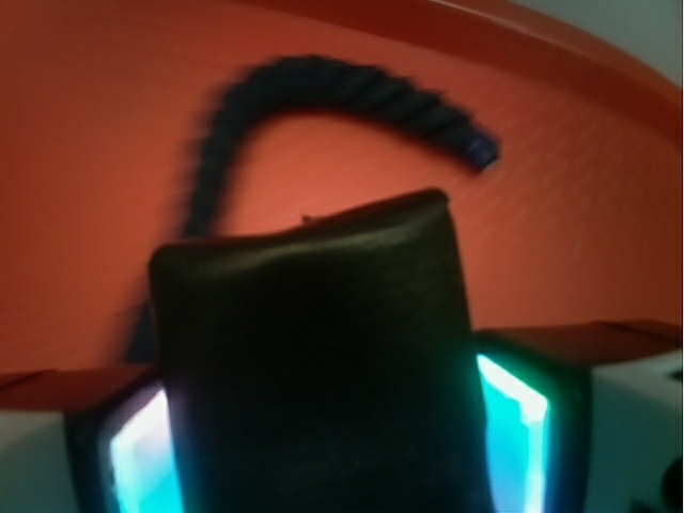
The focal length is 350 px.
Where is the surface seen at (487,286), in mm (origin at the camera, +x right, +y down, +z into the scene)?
(64, 10, 138)

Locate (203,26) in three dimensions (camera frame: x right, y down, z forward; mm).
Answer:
(-51, -98, 141)

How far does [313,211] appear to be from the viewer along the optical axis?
0.452 feet

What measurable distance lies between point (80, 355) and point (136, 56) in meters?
0.124

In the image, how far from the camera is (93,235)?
0.440 feet

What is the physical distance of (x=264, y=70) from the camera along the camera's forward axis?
139 millimetres

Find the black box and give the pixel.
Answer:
[310,364]

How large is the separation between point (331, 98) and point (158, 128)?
0.231 ft

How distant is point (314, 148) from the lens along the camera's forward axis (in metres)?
0.140

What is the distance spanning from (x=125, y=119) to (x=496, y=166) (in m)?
0.153

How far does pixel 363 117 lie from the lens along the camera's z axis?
0.142 meters

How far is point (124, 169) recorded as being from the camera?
13.6 cm

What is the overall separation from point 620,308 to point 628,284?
0.011m

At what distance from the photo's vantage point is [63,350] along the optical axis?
0.131 meters

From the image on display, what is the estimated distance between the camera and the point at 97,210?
0.135m
